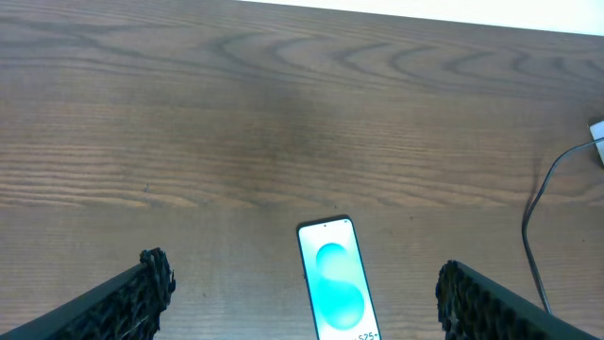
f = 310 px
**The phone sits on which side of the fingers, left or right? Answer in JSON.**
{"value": "right"}

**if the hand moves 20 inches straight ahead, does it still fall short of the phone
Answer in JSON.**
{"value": false}

